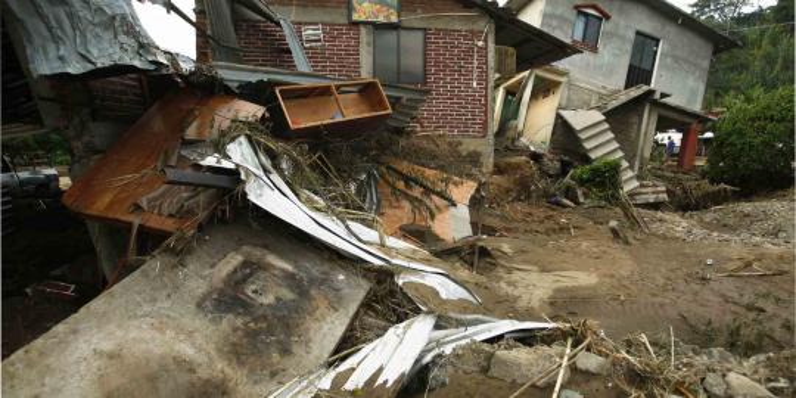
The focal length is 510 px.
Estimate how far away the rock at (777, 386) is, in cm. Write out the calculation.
Opposite edges: (765, 386), (793, 386)
Physical size ≈ 16.9 cm
Size in pixels = 793 - 765 = 28 px
Depth = focal length * physical size / size in pixels = 510 * 16.9 / 28 = 307.8 cm
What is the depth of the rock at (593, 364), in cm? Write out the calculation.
Opposite edges: (573, 359), (609, 369)
Physical size ≈ 23.4 cm
Size in pixels = sqrt((609 - 573)^2 + (369 - 359)^2) = 37 px
Depth = focal length * physical size / size in pixels = 510 * 23.4 / 37 = 322.5 cm
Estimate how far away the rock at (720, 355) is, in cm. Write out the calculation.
Opposite edges: (704, 351), (736, 359)
Physical size ≈ 23.1 cm
Size in pixels = sqrt((736 - 704)^2 + (359 - 351)^2) = 33 px
Depth = focal length * physical size / size in pixels = 510 * 23.1 / 33 = 357.0 cm
